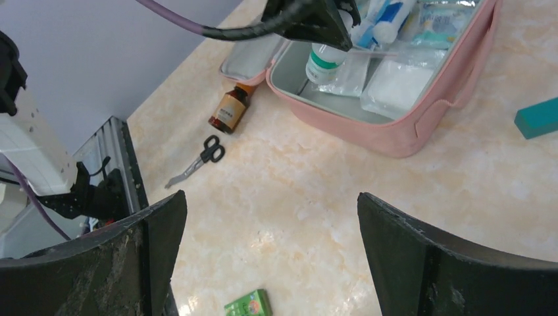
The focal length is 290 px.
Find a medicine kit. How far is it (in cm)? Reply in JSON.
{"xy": [380, 110], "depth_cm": 37.8}
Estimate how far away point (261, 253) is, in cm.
40.0
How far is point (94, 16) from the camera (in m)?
0.631
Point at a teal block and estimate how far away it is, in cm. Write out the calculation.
Position in the image: (535, 121)
Edges: (534, 105), (543, 134)
Span in pixels = √((543 - 534)² + (134 - 105)²) = 30 px
Physical span ≈ 3.1 cm
Distance from the camera = focal length × physical span / span in pixels = 290 × 3.1 / 30 = 30.0 cm
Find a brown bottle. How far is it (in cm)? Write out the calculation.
Position in the image: (224, 121)
Edges: (222, 99), (244, 113)
Span in pixels = √((244 - 222)² + (113 - 99)²) = 26 px
Physical span ≈ 4.6 cm
Distance from the camera = focal length × physical span / span in pixels = 290 × 4.6 / 26 = 51.3 cm
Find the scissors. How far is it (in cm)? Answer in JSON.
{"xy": [214, 148], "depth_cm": 53.1}
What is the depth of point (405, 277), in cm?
9.5
